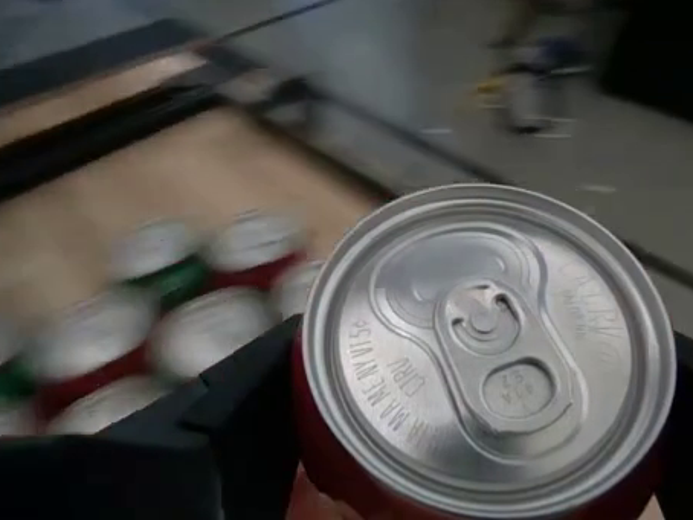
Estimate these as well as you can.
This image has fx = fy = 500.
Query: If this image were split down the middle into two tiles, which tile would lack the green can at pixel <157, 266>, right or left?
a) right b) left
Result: a) right
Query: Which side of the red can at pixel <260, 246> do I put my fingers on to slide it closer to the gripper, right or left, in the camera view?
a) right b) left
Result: b) left
